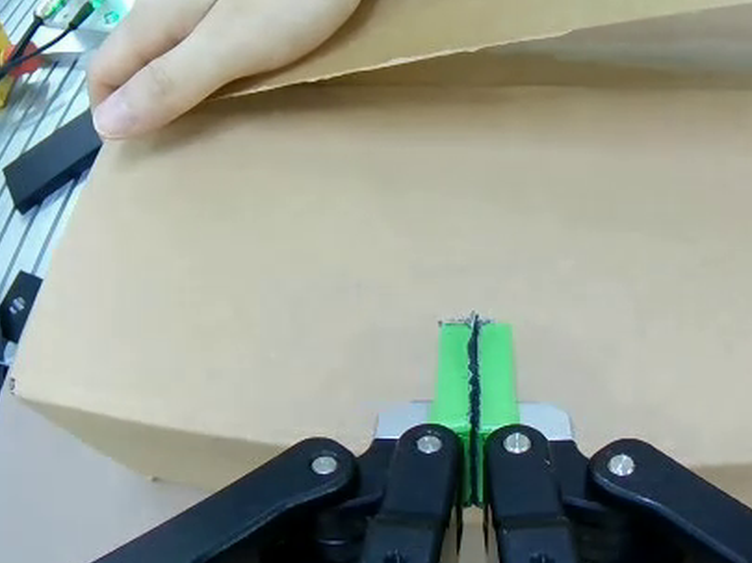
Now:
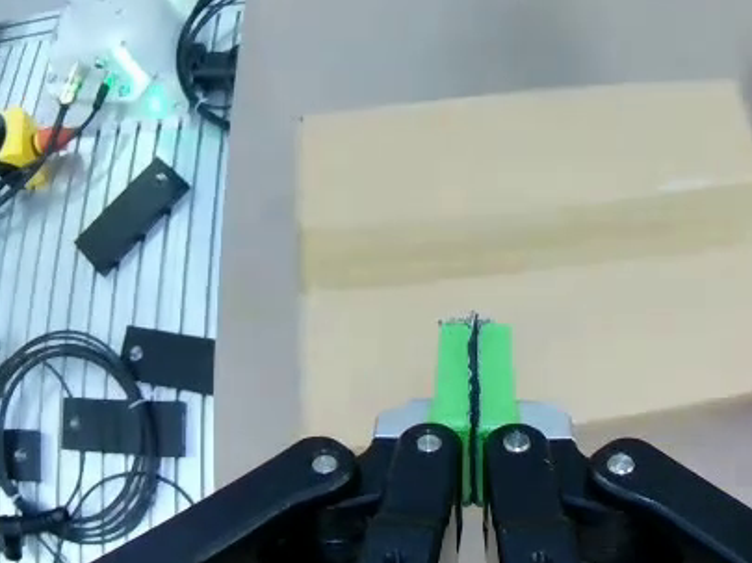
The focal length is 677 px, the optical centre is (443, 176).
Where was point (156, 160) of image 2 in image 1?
hidden
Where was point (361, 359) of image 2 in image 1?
[157, 246]
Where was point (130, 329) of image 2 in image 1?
[22, 276]
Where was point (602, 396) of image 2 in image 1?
[654, 403]
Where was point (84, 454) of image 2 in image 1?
out of view
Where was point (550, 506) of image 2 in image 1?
on the gripper
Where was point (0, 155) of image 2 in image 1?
out of view
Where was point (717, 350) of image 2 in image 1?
out of view
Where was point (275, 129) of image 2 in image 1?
hidden
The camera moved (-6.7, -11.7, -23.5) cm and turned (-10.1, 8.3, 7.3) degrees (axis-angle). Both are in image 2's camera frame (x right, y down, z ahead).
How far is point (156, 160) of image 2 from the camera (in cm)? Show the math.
Same point in image 1: hidden, so can't triangulate
Estimated depth ≈ 76.3 cm
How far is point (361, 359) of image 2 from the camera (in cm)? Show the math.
Same point in image 1: (157, 246)
Lens distortion: too large to triangulate
Estimated depth ≈ 42.6 cm
